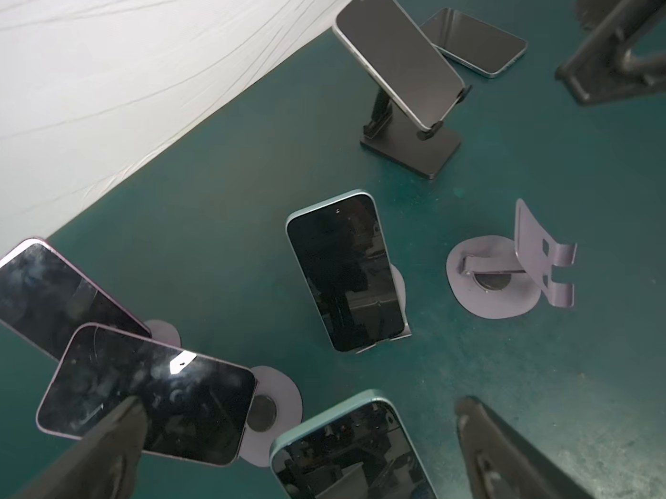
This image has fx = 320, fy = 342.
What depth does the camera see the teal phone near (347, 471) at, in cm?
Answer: approximately 17.7 centimetres
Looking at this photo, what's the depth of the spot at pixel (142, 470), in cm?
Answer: approximately 33.2 centimetres
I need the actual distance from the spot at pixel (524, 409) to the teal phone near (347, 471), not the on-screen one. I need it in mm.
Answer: approximately 203 millimetres
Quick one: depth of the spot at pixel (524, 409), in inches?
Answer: approximately 12.0 inches
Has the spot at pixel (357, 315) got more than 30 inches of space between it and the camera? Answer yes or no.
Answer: no
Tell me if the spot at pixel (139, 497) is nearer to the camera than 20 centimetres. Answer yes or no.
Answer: no
